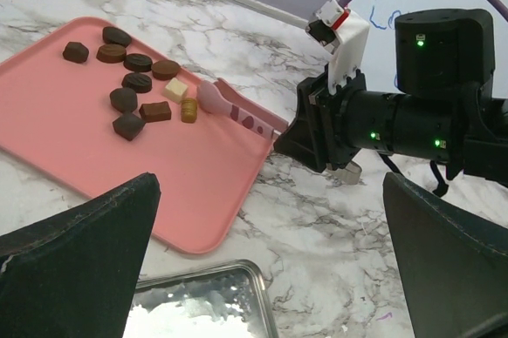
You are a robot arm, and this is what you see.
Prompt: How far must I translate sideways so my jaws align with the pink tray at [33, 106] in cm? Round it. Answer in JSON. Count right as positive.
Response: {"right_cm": -27}

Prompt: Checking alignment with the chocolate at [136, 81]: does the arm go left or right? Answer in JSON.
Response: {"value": "left"}

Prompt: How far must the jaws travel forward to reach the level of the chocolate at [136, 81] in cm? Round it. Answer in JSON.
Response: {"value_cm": 27}

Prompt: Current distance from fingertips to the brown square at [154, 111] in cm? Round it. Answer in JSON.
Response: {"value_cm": 35}

